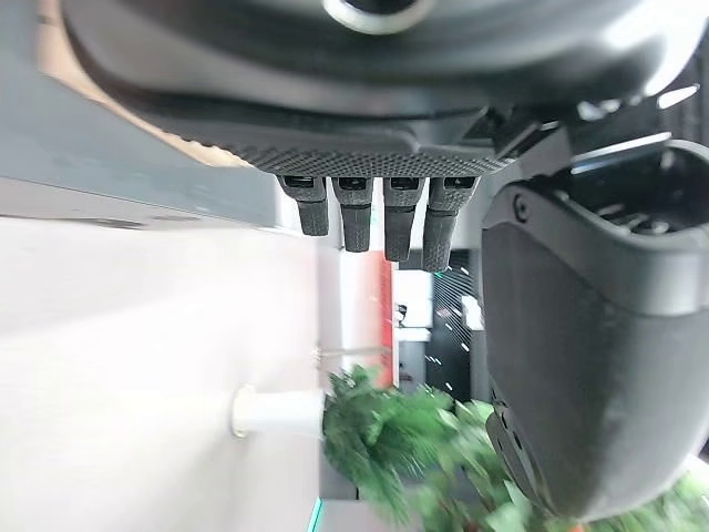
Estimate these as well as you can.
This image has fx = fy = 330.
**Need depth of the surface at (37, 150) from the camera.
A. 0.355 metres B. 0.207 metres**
A

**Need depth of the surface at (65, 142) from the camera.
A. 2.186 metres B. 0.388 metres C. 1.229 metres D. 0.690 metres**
B

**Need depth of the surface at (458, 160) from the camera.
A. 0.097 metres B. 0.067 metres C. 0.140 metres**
B

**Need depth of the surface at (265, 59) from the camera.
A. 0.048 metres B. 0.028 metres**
A

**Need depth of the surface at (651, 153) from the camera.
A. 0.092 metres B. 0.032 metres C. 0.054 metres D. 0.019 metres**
C

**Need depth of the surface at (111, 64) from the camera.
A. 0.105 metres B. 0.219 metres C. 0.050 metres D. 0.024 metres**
C

